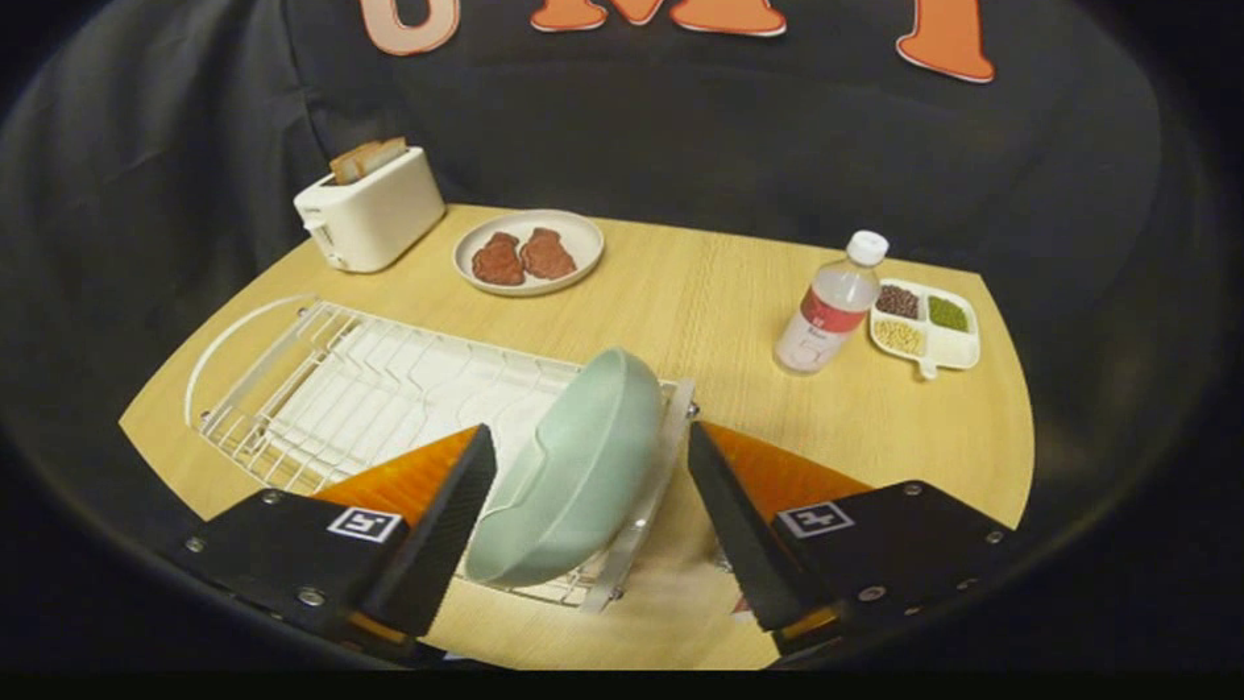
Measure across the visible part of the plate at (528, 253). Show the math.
Real size ≈ 20.0 cm
Opposite edges: (453, 253), (601, 253)
Size in pixels = 601 − 453 = 148 px
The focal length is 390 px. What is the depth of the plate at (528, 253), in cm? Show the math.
Depth = focal length × real size ÷ size in pixels = 390 × 20.0 ÷ 148 = 52.7 cm
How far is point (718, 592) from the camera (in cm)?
23.4
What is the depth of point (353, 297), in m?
0.48
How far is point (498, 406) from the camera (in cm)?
35.9
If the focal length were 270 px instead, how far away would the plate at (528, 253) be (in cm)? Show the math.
Depth = focal length × real size ÷ size in pixels = 270 × 20.0 ÷ 148 = 36.5 cm
